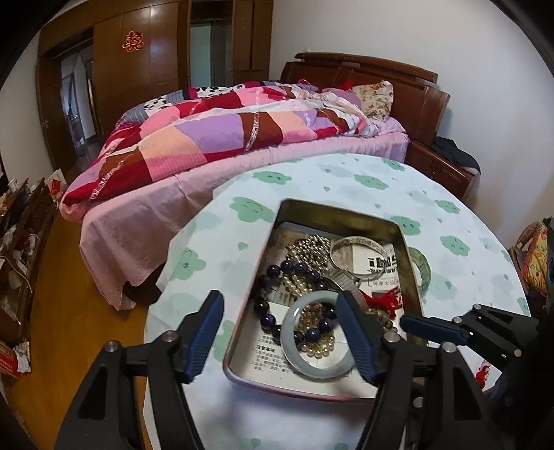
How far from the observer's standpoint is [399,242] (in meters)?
0.223

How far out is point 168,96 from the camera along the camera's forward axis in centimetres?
136.8

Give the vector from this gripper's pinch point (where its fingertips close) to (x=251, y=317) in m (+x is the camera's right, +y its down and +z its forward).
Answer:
(-0.024, 0.035, 0.049)

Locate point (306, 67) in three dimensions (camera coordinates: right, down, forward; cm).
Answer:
(31.5, -200.9, 188.8)

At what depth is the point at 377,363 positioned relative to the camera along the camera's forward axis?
6.2cm

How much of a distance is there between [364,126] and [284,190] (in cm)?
105.6

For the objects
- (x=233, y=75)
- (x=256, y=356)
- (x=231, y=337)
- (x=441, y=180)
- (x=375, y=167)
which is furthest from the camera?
(x=233, y=75)

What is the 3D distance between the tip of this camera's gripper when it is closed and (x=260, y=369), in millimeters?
70

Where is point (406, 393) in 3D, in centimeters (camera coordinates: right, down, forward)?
(3.9, 4.8, 4.4)

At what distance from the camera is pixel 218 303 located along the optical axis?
0.353 ft

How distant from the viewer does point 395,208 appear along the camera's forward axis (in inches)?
12.89

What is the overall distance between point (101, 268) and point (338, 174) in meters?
0.829

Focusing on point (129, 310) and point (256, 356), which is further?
point (129, 310)

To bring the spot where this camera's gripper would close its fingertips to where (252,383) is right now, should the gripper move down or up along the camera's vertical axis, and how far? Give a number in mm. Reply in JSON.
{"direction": "down", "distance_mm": 49}

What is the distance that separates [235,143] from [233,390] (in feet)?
2.593

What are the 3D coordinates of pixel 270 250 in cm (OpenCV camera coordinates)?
(-1.0, 1.3, 24.3)

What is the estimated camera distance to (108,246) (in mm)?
567

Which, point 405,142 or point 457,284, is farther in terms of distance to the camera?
point 405,142

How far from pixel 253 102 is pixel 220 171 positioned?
0.553 m

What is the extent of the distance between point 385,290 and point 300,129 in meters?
0.894

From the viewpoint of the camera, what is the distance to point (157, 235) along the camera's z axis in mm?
674

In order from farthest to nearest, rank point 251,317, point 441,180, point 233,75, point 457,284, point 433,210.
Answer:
point 233,75, point 441,180, point 433,210, point 457,284, point 251,317

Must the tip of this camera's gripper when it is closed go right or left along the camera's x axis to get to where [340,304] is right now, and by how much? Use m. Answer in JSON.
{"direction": "right", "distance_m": 0.034}

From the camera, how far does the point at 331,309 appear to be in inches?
6.92

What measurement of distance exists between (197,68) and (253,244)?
4003 mm

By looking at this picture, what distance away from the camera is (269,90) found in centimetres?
108.2

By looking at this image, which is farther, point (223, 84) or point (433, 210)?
point (223, 84)
